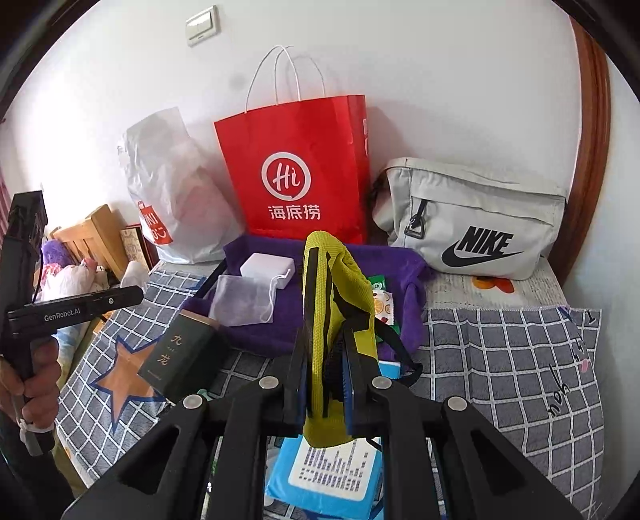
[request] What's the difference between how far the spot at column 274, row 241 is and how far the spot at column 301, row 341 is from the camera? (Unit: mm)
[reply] roughly 353 mm
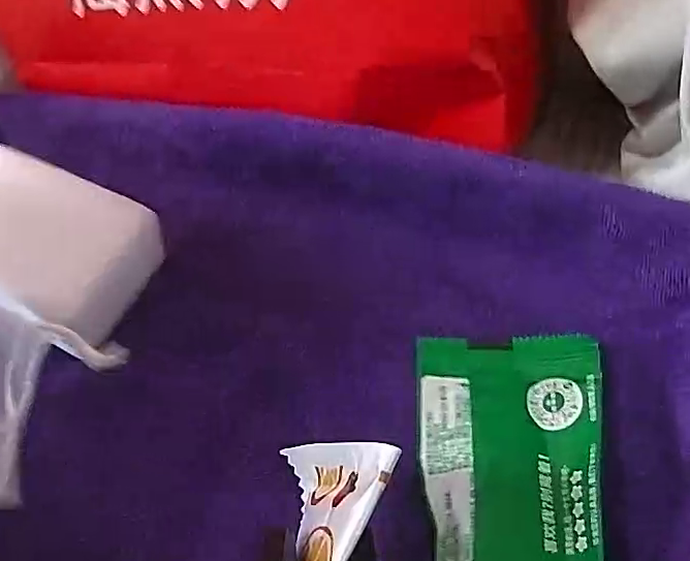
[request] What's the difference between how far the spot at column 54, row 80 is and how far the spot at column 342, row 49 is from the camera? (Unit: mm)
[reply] roughly 65 mm
